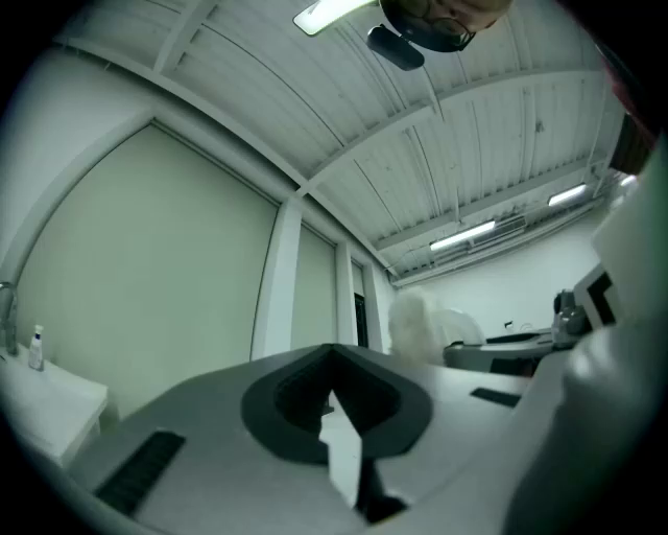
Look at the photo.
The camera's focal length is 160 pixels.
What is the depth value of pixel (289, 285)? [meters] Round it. 1.12 m
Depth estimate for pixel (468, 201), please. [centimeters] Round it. 185 cm
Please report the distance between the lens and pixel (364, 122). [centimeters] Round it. 107 cm
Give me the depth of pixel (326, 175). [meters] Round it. 1.38 m
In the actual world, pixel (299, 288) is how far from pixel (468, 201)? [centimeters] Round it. 265 cm
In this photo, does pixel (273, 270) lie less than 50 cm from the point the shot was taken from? No
